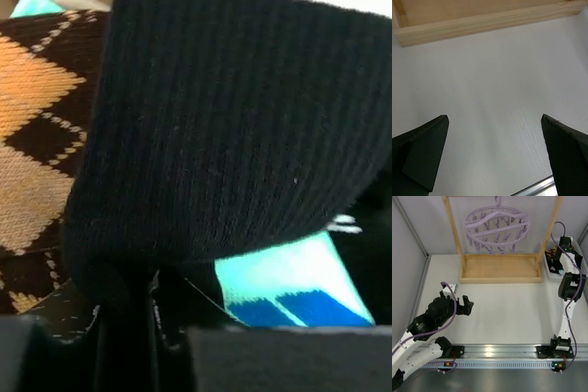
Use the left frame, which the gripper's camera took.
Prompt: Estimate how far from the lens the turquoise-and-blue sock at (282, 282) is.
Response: about 11.1 centimeters

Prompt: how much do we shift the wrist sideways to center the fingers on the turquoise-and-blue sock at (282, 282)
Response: right: 4.1 centimeters

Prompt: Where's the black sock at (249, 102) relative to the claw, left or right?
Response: right

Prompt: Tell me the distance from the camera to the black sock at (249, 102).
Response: about 8.4 centimeters

